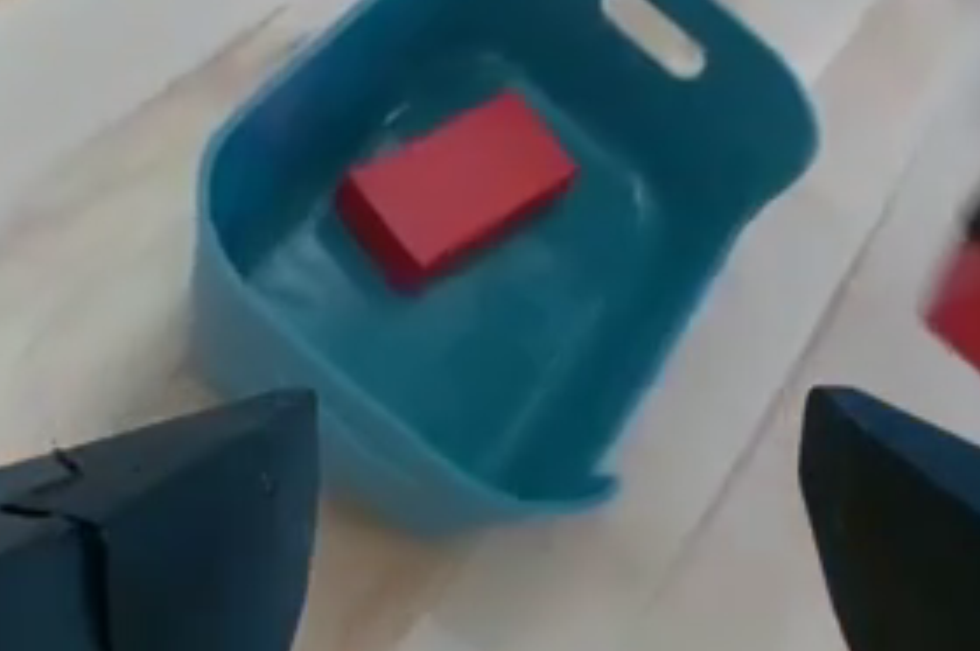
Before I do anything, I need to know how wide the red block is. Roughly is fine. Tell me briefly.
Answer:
Something like 3 centimetres.
